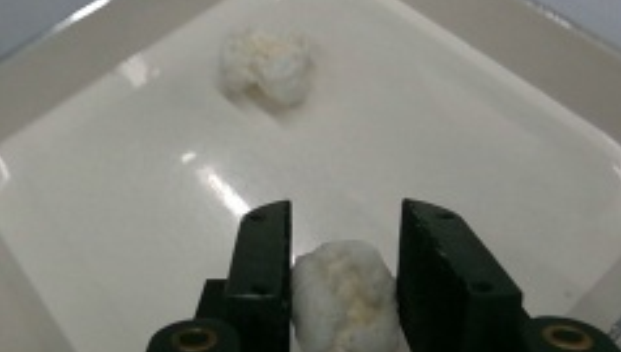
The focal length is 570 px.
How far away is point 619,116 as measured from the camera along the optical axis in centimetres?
13.8

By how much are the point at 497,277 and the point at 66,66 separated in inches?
5.37

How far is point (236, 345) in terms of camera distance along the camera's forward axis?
0.065 meters

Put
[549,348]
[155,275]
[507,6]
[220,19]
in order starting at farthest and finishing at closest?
[220,19]
[507,6]
[155,275]
[549,348]

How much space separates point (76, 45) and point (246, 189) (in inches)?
2.64

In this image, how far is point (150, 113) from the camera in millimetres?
159

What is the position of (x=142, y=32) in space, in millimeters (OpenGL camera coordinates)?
(-51, 43, -172)

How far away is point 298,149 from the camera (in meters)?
0.148

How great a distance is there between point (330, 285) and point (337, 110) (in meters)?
0.075

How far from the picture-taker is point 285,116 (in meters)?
0.154

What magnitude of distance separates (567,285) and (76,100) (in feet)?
0.454

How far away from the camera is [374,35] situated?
0.555ft

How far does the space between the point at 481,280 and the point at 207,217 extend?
0.268ft

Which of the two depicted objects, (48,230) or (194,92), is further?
(194,92)

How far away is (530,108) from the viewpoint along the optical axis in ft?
0.490

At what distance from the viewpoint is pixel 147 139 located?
0.154 metres

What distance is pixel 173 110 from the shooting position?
0.522ft

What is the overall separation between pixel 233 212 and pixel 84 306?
0.134 feet

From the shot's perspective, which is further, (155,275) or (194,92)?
(194,92)

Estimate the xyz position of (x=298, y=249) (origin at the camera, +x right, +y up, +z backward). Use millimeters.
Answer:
(-3, -17, -132)

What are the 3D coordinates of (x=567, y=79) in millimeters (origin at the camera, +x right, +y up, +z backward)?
(65, 24, -146)

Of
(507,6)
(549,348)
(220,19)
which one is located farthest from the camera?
(220,19)

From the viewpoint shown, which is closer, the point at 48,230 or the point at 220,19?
the point at 48,230
